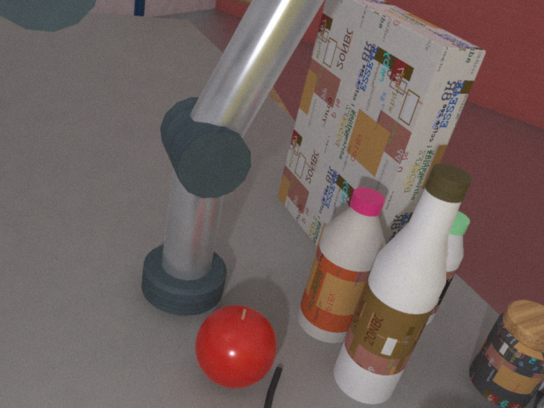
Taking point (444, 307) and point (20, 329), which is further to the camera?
point (444, 307)

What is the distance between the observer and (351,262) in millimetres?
502

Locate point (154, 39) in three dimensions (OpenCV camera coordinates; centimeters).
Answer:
(-27.7, -39.0, 128.1)

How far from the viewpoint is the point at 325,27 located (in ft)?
2.11

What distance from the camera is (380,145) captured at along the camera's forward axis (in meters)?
0.57

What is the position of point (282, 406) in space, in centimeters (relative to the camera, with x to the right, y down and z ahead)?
(0.9, 17.9, 47.9)

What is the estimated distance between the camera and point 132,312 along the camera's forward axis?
53.7 centimetres

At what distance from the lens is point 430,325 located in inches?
24.09

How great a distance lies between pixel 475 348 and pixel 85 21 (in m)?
1.13

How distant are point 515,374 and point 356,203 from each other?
0.711 feet

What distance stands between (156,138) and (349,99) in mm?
366

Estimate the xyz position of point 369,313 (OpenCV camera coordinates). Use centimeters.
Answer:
(8.3, 9.3, 46.0)

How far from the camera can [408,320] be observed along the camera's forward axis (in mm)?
445

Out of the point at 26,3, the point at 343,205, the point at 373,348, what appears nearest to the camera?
the point at 26,3

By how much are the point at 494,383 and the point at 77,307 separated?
16.09 inches

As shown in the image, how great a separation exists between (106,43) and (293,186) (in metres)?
0.68

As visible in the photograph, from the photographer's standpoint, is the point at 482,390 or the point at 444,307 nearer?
the point at 482,390

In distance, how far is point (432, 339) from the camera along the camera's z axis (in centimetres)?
59.3

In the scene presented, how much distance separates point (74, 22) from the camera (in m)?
0.32

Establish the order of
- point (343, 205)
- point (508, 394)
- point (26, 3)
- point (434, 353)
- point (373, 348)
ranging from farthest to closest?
1. point (343, 205)
2. point (434, 353)
3. point (508, 394)
4. point (373, 348)
5. point (26, 3)

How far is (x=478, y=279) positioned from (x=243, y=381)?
1548mm

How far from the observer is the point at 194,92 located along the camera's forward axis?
1051 millimetres
